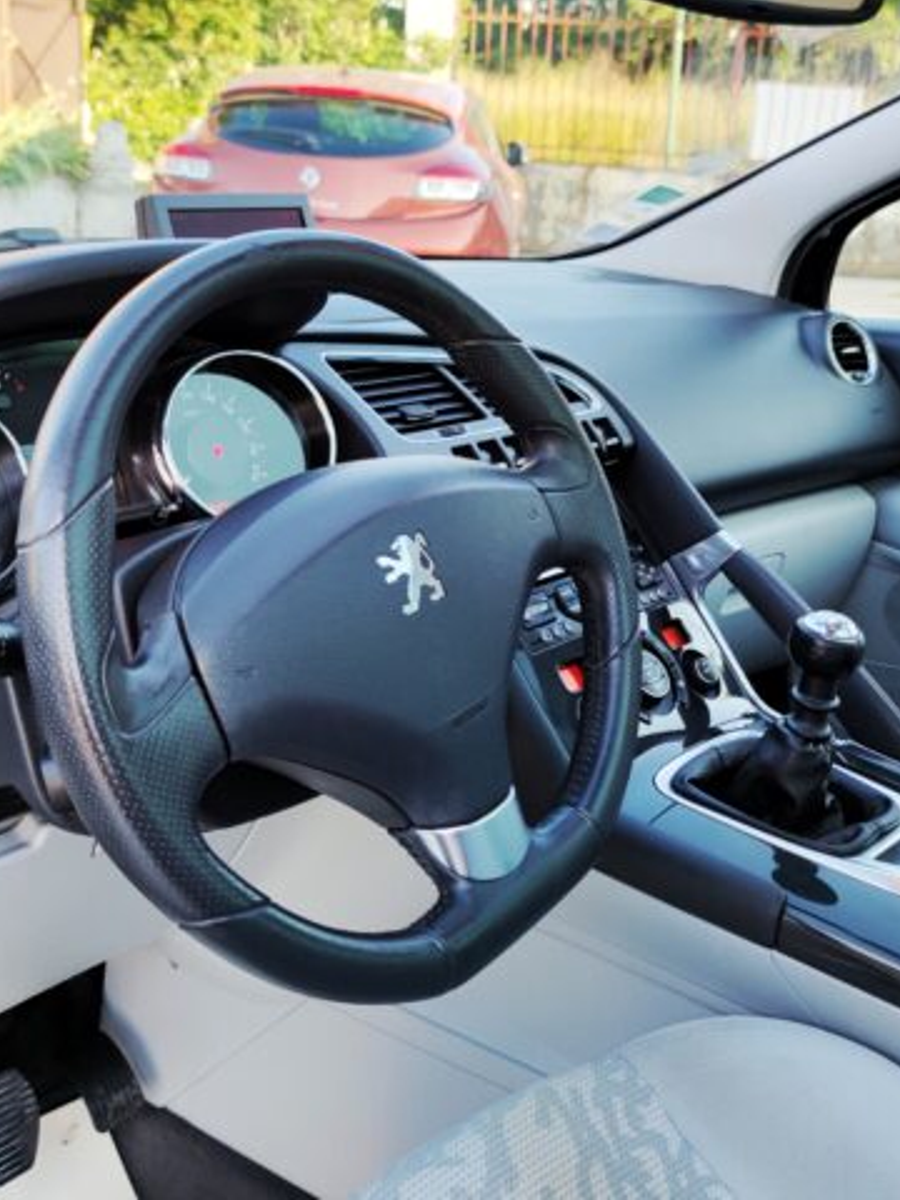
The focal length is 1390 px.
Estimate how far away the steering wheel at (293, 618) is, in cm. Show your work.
Edge pixels: (327, 231), (327, 1001)
Actual size ≈ 38.8 cm
Size in pixels = 1001 - 231 = 770 px
Distance from the camera = focal length × actual size / size in pixels = 1390 × 38.8 / 770 = 70.0 cm
